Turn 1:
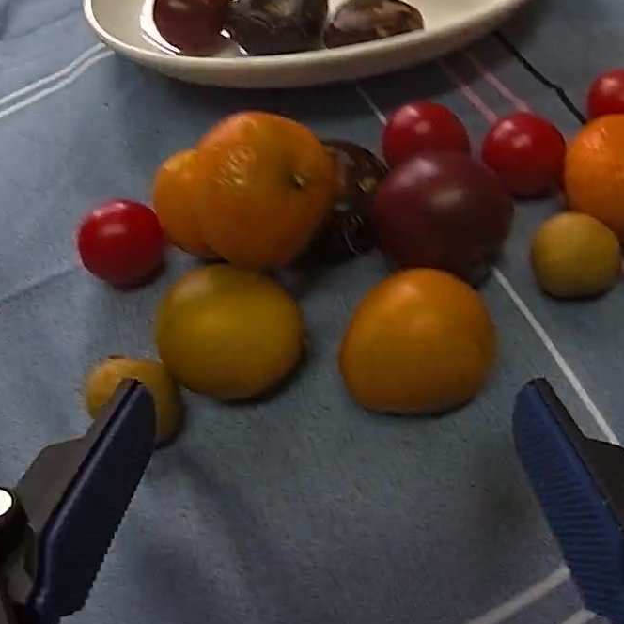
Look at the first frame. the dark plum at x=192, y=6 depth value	23.7 centimeters.
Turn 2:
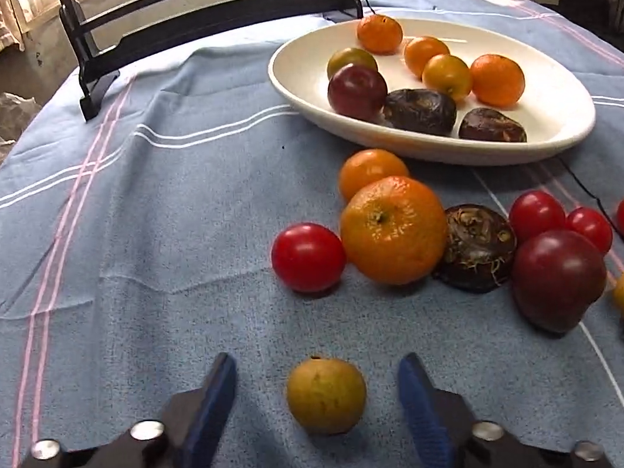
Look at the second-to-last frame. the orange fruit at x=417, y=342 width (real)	3.9 centimeters.
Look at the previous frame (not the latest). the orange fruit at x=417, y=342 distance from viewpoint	13.6 centimeters.
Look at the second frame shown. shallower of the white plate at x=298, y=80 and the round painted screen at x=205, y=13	The white plate.
